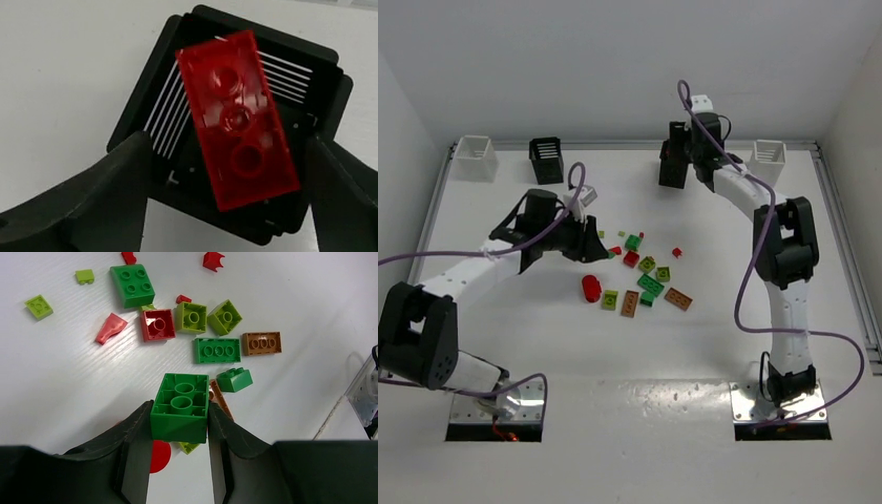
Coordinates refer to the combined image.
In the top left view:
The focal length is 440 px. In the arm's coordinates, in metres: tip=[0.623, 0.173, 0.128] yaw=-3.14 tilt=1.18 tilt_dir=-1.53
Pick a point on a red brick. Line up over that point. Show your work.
Red brick: at (237, 130)
Where the gripper would land: (228, 142)
Gap right in the picture ≈ 0.004 m
Gap up in the picture ≈ 0.003 m
Picture right, in the arm's axes = (cos(yaw), sin(yaw)) = (cos(-3.14), sin(-3.14)) = (-1.000, -0.002)
Picture up, in the arm's axes = (-sin(yaw), cos(yaw)) = (0.002, -1.000)
Move = gap right × picture right + gap up × picture up = 0.004 × (-1.000, -0.002) + 0.003 × (0.002, -1.000) = (-0.004, -0.003) m
Goal = tip + move = (0.623, 0.173) + (-0.004, -0.003) = (0.619, 0.170) m
Distance to move = √((-0.004)² + (-0.003)²) = 0.005 m
Lined up before the move (within 0.02 m)? 0.005 < 0.02, so yes
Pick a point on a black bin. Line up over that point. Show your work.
Black bin: at (153, 84)
Where the gripper would land: (228, 142)
Gap right in the picture ≈ -0.036 m
Gap up in the picture ≈ 0.033 m
Picture right, in the arm's axes = (cos(yaw), sin(yaw)) = (cos(-3.14), sin(-3.14)) = (-1.000, -0.002)
Picture up, in the arm's axes = (-sin(yaw), cos(yaw)) = (0.002, -1.000)
Move = gap right × picture right + gap up × picture up = -0.036 × (-1.000, -0.002) + 0.033 × (0.002, -1.000) = (0.036, -0.033) m
Goal = tip + move = (0.623, 0.173) + (0.036, -0.033) = (0.659, 0.140) m
Distance to move = √(0.036² + (-0.033)²) = 0.049 m
Lined up before the move (within 0.02 m)? 0.049 ≥ 0.02, so no
